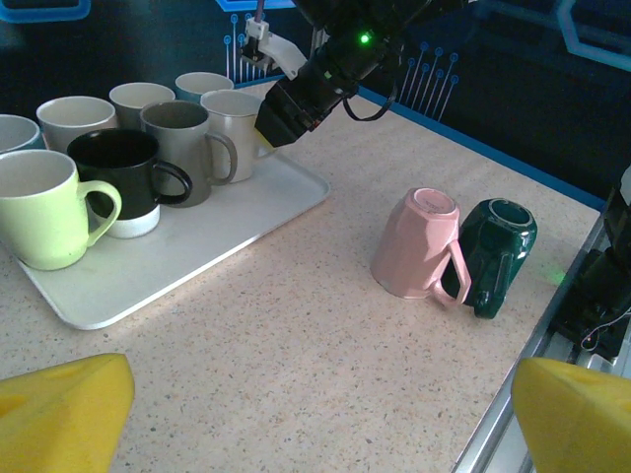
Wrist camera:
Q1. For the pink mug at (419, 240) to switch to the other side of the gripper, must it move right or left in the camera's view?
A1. left

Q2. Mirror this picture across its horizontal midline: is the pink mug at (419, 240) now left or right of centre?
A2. right

